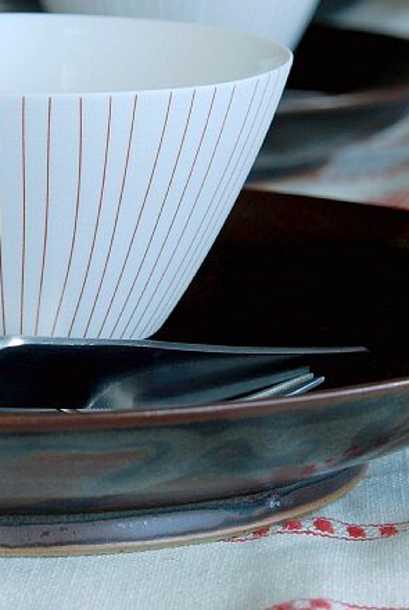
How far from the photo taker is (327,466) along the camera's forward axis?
14.0 inches

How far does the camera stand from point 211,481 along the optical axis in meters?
0.35

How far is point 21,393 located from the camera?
38 centimetres

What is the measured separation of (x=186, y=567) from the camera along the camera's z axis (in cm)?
37

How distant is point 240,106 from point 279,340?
77mm

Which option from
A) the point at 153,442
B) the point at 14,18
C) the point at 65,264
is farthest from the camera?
the point at 14,18

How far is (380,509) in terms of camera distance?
409mm

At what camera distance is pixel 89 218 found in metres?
0.40

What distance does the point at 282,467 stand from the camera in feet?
1.14

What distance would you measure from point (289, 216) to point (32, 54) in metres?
0.09

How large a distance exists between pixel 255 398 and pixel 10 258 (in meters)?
0.08

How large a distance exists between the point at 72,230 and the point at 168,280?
0.14 feet

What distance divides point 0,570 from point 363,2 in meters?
0.76

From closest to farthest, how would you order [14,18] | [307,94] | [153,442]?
[153,442]
[14,18]
[307,94]

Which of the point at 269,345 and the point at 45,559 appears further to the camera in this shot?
the point at 269,345

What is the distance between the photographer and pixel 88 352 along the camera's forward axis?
376 millimetres

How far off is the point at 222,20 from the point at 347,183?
0.34 feet

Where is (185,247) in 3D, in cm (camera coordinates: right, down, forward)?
(0, -1, 43)

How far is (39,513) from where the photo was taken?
36 centimetres

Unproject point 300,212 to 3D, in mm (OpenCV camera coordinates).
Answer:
(30, -28, 522)

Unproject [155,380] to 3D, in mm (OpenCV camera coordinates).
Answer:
(-11, 17, 379)

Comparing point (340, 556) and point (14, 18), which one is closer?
point (340, 556)
